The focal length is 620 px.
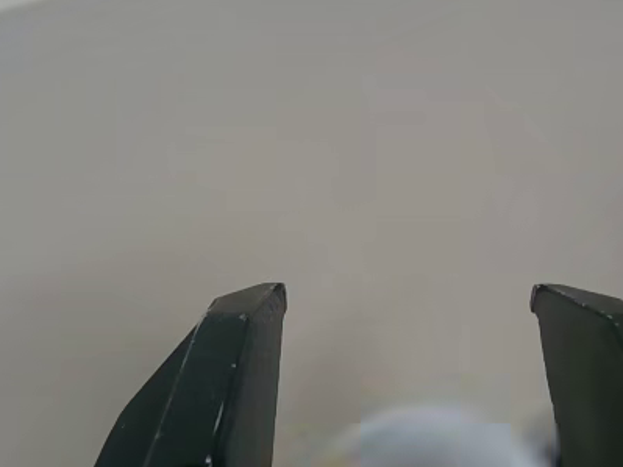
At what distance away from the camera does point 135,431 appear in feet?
0.213

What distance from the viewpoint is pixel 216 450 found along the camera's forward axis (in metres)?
0.061

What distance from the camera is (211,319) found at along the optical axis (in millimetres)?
78

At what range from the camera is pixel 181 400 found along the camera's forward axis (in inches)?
2.62

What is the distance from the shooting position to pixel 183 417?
65mm

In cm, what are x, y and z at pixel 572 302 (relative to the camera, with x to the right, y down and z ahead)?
(3.8, 1.0, 8.6)

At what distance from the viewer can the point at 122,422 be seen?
0.218ft

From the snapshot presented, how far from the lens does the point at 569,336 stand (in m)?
0.086

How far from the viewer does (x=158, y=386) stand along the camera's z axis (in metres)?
0.069

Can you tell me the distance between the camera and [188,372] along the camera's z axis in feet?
0.230
